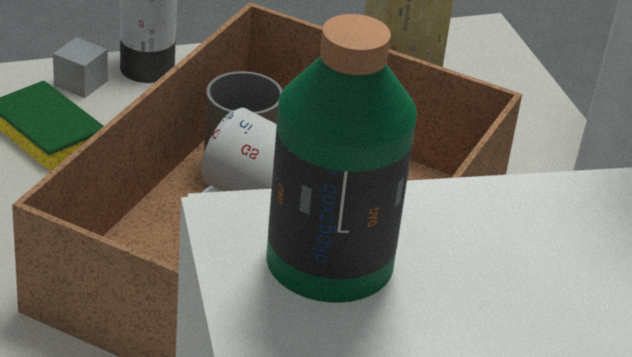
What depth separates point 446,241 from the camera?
730mm

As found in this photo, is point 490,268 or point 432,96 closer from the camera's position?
point 490,268

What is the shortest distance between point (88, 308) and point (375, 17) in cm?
47.1

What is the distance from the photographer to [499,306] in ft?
2.276

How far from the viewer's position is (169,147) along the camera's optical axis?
1408 millimetres

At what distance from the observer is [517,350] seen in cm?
67.0

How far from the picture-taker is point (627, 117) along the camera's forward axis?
910 millimetres

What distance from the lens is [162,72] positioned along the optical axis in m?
1.556

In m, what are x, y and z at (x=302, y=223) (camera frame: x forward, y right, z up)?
(0.663, -0.006, -0.021)

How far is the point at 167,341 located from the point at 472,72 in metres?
0.595

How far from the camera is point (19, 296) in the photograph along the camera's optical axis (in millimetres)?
1243

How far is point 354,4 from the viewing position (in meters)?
3.178

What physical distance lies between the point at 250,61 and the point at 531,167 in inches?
12.32

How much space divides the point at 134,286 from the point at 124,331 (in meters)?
0.055

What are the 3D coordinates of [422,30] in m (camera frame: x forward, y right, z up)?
(1.458, 0.108, 0.151)

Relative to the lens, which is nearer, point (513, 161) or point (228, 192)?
point (228, 192)
